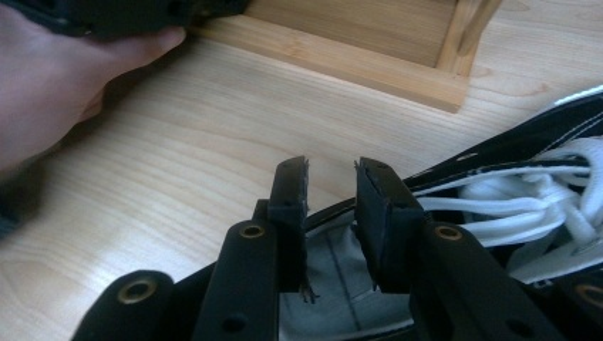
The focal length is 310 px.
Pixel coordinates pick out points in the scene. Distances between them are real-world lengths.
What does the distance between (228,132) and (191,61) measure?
0.210ft

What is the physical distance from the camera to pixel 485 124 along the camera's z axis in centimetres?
18.4

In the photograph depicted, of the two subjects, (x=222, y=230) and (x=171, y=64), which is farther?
(x=171, y=64)

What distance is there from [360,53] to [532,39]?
0.371ft

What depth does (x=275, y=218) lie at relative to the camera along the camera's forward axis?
77mm

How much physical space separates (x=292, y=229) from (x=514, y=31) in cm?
21.7

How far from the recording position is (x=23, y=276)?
0.181 metres

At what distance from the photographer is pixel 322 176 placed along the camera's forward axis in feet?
0.602

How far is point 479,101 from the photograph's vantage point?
18.9cm

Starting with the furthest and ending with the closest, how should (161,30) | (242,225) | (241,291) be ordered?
(161,30)
(242,225)
(241,291)

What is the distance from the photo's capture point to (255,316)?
0.049 meters

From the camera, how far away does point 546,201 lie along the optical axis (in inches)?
4.10

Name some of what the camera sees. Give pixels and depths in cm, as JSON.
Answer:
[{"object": "sneaker", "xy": [528, 186], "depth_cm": 11.3}]

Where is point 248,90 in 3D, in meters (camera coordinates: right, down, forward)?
(-0.035, -0.053, 0.206)

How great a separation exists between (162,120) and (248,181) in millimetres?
74

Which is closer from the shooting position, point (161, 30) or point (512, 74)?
point (161, 30)

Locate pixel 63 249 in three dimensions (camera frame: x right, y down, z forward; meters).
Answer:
(-0.143, 0.048, 0.184)

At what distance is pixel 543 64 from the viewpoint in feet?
0.634
